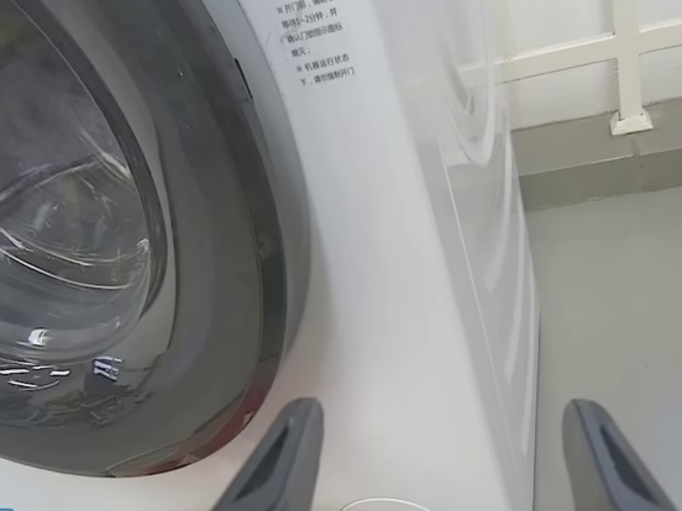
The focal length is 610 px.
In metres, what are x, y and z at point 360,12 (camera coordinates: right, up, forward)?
(0.010, 0.110, 0.287)

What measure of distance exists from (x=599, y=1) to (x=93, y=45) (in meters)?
0.956

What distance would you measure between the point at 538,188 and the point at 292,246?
0.814 meters

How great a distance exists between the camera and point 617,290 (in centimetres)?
80.1

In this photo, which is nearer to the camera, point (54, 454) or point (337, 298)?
point (337, 298)

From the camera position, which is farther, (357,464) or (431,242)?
(357,464)

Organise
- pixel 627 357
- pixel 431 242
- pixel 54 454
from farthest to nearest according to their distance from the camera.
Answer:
pixel 627 357 → pixel 54 454 → pixel 431 242

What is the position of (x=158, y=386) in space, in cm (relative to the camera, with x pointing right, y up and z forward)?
(-11.8, -8.8, 40.4)

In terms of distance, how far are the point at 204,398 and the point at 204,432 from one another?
1.34 inches

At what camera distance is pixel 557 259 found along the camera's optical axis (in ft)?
3.026

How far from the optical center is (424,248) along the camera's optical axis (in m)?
0.333

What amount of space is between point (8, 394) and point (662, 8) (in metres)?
1.091

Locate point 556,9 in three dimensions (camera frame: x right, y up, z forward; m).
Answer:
(0.372, 0.424, 1.034)

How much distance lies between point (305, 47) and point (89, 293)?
0.918ft

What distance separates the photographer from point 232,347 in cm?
35.8

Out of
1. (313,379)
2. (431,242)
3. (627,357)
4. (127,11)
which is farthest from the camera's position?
(627,357)

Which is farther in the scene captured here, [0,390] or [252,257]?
[0,390]

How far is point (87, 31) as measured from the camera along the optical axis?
297 millimetres

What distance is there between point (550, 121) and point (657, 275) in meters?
0.456

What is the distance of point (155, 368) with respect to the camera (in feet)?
1.312

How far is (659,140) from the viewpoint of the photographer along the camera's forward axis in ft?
3.253

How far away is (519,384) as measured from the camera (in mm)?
516

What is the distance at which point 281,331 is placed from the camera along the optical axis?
0.341 meters
